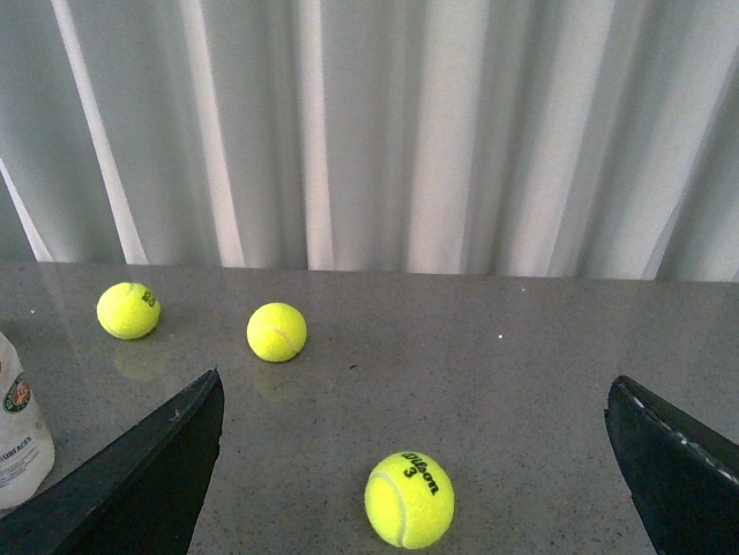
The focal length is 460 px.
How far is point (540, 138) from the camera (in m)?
0.631
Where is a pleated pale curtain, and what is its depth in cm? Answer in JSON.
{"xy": [381, 126], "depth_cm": 63.0}
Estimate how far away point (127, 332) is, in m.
0.543
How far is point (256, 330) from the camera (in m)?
0.506
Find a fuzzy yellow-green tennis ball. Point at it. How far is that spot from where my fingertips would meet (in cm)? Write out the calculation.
Where the fingertips would meet: pixel (406, 386), depth ~ 10.0 cm
Fuzzy yellow-green tennis ball: pixel (410, 498), depth ~ 32.2 cm
Ahead = object depth - fingertip depth = 32.2 - 10.0 = 22.2 cm
Right of the fingertips ~ 2.1 cm
Down from the fingertips ~ 12.9 cm
Total distance = sqrt(ahead**2 + right**2 + down**2) = sqrt(22.2**2 + 2.1**2 + 12.9**2) = 25.8 cm
